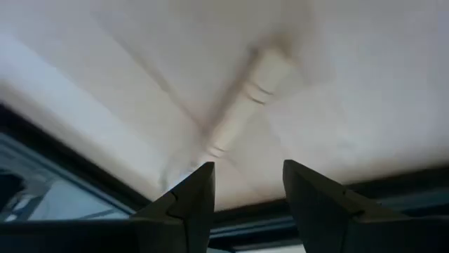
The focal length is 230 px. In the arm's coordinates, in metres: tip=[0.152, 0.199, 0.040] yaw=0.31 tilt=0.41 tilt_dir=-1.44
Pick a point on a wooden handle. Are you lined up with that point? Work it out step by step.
Wooden handle: at (245, 98)
Spot straight below the gripper: (248, 96)
Error right in the picture ≈ -0.002 m
Error up in the picture ≈ -0.003 m
Picture right, in the arm's axes = (cos(yaw), sin(yaw)) = (cos(0.31), sin(0.31)) = (0.952, 0.305)
Picture up, in the arm's axes = (-sin(yaw), cos(yaw)) = (-0.305, 0.952)
Move = error right × picture right + error up × picture up = -0.002 × (0.952, 0.305) + (-0.003) × (-0.305, 0.952) = (-0.001, -0.003) m
Target = tip + move = (0.152, 0.199) + (-0.001, -0.003) = (0.151, 0.196) m
Length of the move = √((-0.001)² + (-0.003)²) = 0.003 m
Lined up (within 0.02 m)? 0.003 < 0.02, so yes
